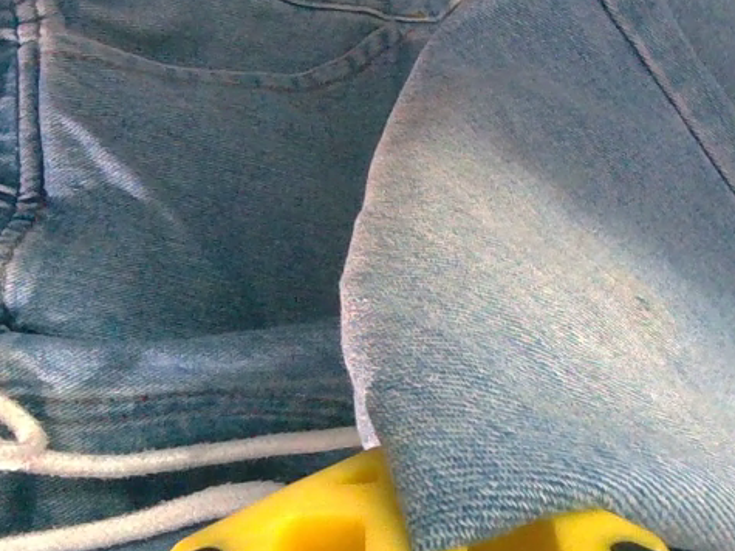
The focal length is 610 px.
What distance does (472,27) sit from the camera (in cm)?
17.3

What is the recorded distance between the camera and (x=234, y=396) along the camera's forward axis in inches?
7.09

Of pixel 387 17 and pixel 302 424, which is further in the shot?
pixel 387 17

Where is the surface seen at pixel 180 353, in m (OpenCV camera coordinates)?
(-0.055, 0.023, 0.182)

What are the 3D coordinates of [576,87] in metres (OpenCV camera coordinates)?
(0.063, -0.056, 0.176)

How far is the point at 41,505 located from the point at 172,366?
0.153 ft

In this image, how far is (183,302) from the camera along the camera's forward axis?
0.20m

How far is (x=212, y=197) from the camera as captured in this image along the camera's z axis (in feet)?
0.70

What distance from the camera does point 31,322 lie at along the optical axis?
0.585ft

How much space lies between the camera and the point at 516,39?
17.6cm

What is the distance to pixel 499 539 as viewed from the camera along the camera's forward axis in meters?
0.07

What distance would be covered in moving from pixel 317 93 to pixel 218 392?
12.7cm

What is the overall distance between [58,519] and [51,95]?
0.439ft

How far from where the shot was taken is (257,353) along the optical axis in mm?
188

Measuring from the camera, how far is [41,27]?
22.0 centimetres

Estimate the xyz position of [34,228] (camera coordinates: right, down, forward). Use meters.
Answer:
(-0.101, -0.015, 0.189)

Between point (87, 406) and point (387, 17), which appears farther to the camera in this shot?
point (387, 17)

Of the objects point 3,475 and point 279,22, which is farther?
point 279,22

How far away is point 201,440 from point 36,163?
4.15 inches

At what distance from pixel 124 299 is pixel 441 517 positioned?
0.15 meters

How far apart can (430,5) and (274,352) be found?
0.608 feet
